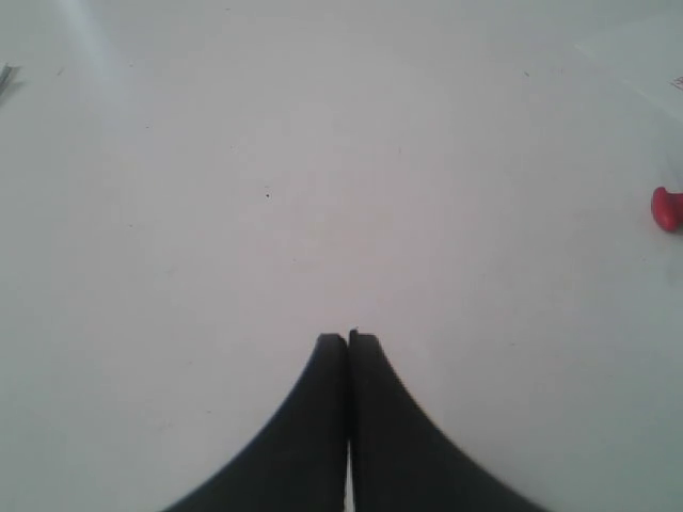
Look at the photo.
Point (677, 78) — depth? 35.5 centimetres
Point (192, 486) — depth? 20.6 centimetres
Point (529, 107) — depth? 35.3 centimetres
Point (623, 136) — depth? 32.2 centimetres
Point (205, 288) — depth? 27.1 centimetres
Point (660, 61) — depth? 37.0 centimetres
